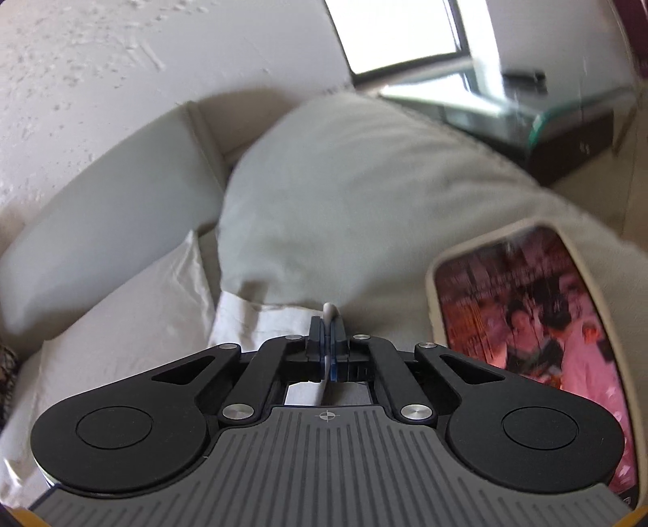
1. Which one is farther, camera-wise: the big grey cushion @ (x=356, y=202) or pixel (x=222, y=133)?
pixel (x=222, y=133)
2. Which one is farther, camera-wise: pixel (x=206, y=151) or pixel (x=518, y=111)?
pixel (x=206, y=151)
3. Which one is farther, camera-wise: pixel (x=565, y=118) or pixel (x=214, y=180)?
pixel (x=214, y=180)
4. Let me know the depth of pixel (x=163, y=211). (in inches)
19.3
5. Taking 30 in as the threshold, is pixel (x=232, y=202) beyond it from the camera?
no
